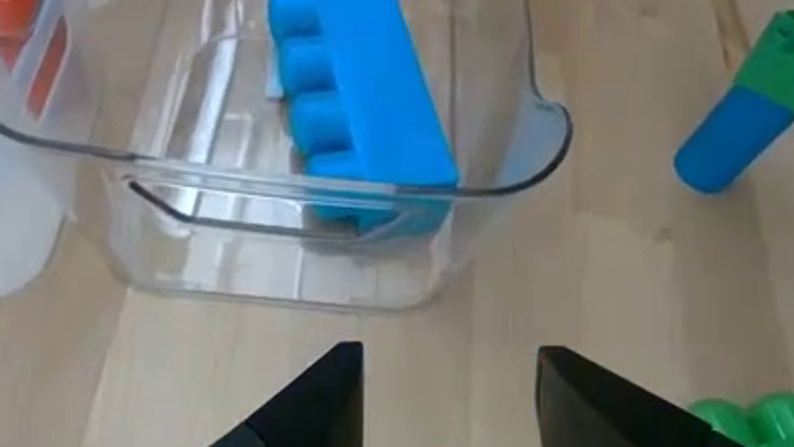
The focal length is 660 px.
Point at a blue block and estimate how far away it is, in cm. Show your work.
Pixel: (750, 120)
Edge pixels: (685, 182), (767, 100)
Apparent size = √((767 - 685)² + (182 - 100)²) = 116 px
Physical size ≈ 5.4 cm
Depth = focal length · physical size / apparent size = 660 · 5.4 / 116 = 30.7 cm
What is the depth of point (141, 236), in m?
0.27
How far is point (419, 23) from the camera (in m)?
0.35
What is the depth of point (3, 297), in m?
0.26
